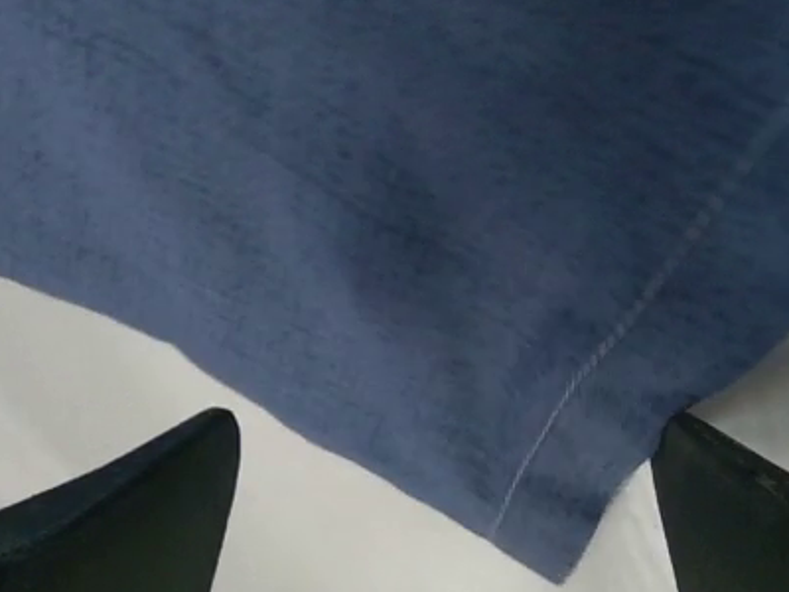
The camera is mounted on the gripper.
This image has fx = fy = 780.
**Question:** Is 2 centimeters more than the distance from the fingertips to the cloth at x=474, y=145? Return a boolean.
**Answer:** false

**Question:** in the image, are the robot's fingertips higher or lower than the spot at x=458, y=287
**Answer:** lower

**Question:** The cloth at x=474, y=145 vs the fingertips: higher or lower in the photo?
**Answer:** higher

